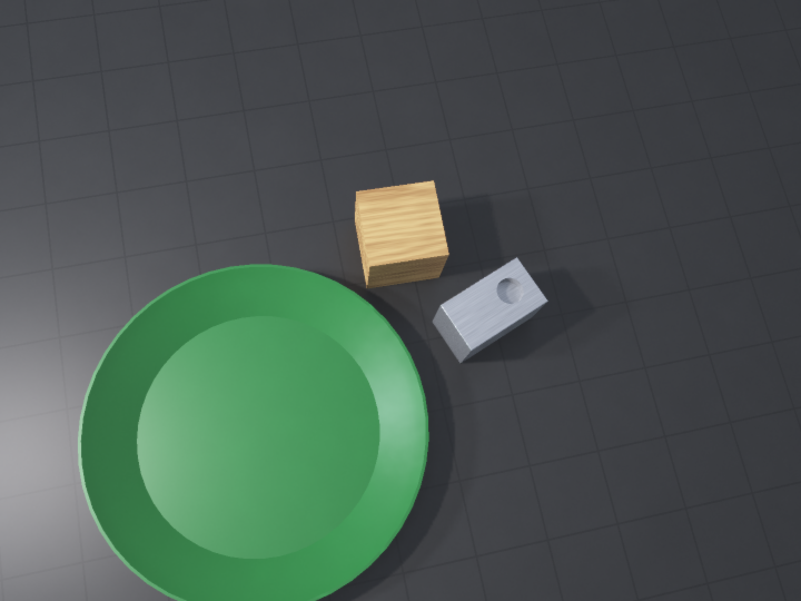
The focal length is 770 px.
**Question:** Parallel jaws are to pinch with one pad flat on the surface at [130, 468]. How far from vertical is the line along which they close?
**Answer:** 36°

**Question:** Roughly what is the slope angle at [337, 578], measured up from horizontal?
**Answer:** 40°

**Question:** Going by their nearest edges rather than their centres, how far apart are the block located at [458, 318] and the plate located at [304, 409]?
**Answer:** 0.032 metres

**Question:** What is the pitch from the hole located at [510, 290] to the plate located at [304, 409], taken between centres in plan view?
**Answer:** 0.202 metres

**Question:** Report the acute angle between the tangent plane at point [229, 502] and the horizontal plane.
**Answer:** 0°

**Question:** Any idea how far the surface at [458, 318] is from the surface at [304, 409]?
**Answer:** 0.133 metres

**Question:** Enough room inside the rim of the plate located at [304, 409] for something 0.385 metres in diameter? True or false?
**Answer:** False

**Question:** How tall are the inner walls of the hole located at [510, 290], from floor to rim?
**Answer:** 0.010 metres

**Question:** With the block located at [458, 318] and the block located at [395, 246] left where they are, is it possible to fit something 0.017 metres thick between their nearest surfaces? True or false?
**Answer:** True

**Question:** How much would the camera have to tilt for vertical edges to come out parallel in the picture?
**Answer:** 74°

